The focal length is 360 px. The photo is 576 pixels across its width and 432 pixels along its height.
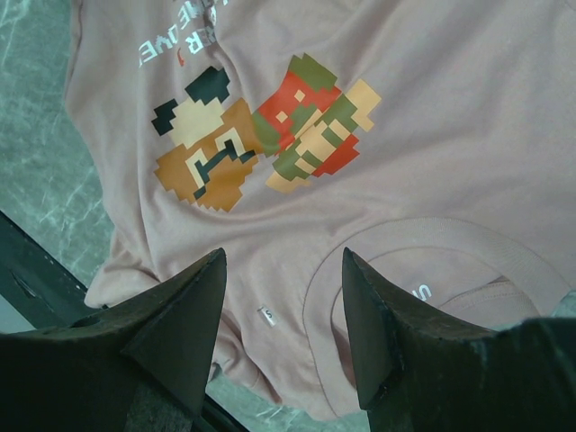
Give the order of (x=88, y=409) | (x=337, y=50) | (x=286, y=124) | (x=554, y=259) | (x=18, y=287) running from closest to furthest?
(x=88, y=409)
(x=554, y=259)
(x=337, y=50)
(x=286, y=124)
(x=18, y=287)

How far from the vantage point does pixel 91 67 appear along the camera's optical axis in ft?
1.128

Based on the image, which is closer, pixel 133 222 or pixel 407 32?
pixel 407 32

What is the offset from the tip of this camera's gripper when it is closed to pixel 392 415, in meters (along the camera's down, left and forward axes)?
(0.024, -0.026, -0.075)

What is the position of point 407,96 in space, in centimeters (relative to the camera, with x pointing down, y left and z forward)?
(-7.7, -7.3, 23.1)

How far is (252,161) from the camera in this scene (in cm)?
28.5

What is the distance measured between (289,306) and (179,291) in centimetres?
21.6

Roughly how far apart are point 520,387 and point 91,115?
41.3 cm

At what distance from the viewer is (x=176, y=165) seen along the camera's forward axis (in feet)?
1.048

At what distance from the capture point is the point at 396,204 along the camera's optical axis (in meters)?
0.248

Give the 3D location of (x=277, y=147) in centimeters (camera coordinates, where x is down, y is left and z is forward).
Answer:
(-5.2, 1.3, 27.3)

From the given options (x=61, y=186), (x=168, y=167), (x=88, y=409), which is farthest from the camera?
(x=61, y=186)

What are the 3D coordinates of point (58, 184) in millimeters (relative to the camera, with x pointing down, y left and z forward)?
(-35, 273, 405)

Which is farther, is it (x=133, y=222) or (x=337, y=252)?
(x=133, y=222)

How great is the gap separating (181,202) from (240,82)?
122mm

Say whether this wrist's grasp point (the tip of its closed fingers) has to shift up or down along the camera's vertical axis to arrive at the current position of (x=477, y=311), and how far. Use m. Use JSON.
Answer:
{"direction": "down", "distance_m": 0.048}

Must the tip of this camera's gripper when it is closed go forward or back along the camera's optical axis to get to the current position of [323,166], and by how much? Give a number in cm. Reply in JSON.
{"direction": "forward", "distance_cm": 11.1}

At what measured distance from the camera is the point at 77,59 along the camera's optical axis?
350 millimetres

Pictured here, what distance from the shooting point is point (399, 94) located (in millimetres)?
232

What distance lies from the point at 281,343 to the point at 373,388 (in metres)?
0.241

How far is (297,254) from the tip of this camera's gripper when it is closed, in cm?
14.1

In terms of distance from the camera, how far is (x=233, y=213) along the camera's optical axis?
0.306 meters

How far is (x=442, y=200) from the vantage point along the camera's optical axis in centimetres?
23.5

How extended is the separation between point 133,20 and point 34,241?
314mm

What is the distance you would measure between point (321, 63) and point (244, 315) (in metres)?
0.224

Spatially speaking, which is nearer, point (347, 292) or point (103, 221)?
point (347, 292)

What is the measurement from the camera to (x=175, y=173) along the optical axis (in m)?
0.322
